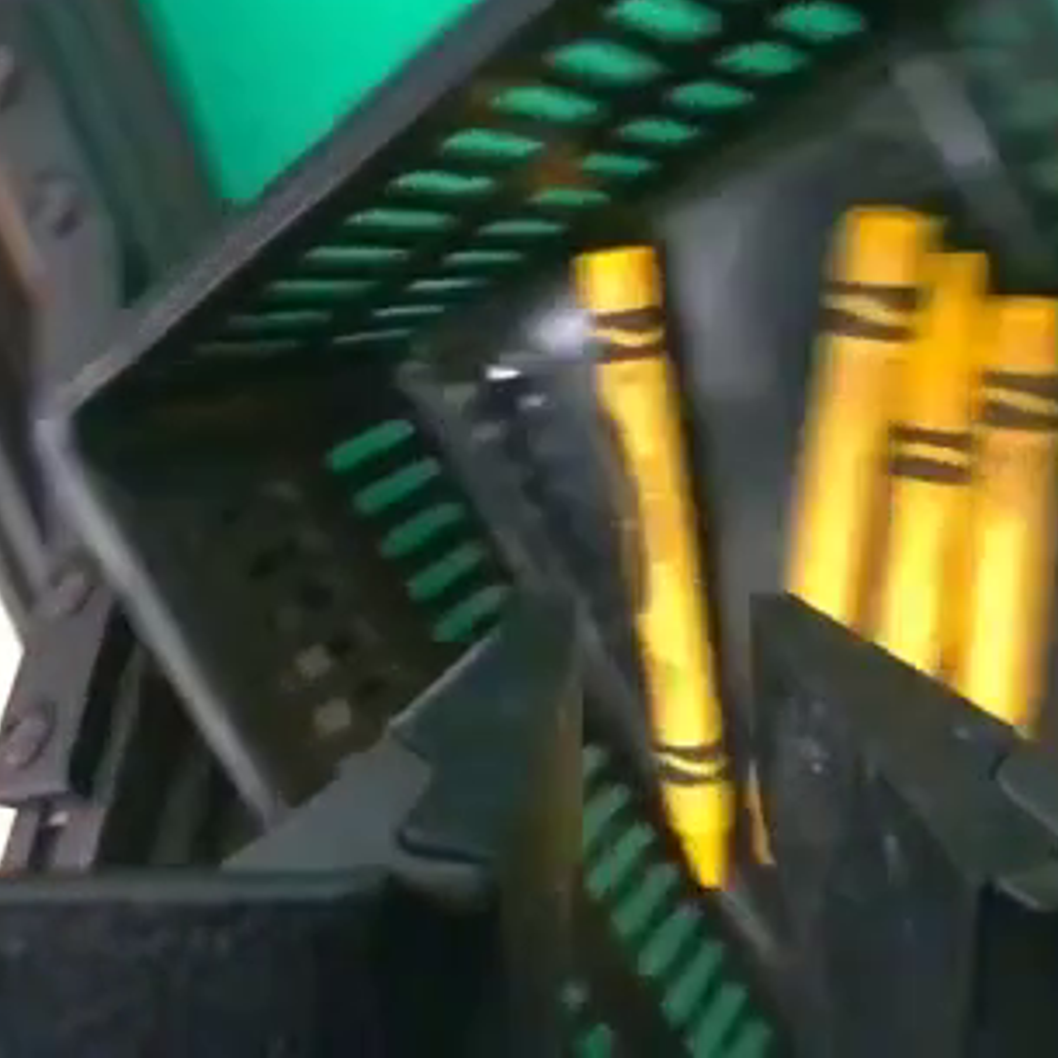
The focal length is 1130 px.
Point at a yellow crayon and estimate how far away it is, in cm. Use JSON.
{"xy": [619, 289], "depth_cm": 14.5}
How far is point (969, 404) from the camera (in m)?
0.130
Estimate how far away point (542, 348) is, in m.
0.157
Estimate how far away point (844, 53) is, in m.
0.125
